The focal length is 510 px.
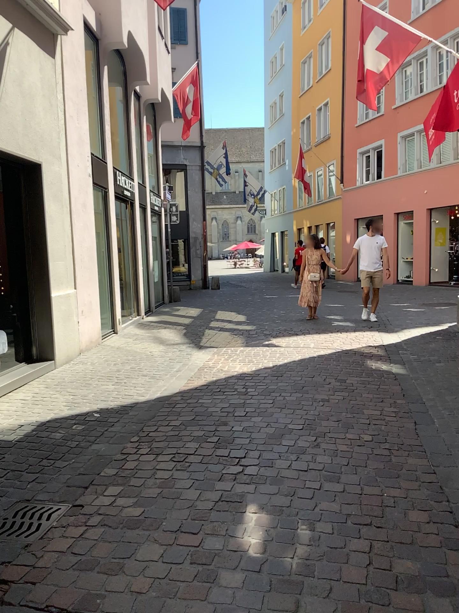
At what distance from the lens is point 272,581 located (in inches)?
81.8

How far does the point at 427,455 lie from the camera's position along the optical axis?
3.34 meters

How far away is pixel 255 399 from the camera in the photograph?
4.54 metres

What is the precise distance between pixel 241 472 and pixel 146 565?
100 centimetres

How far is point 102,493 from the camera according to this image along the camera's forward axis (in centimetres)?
291

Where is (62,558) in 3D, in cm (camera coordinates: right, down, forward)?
(-76, 114, 231)

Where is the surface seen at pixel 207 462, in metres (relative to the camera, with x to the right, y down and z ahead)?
(-0.14, 1.01, 3.27)

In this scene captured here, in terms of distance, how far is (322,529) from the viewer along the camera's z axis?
246 cm

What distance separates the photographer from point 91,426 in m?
4.02

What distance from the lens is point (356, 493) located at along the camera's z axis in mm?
2814

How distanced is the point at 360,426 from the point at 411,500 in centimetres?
111

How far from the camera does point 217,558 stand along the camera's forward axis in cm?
224

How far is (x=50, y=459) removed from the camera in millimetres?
3418

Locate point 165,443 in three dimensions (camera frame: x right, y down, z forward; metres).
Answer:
(-0.47, 0.98, 3.62)

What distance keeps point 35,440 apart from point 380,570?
259 cm
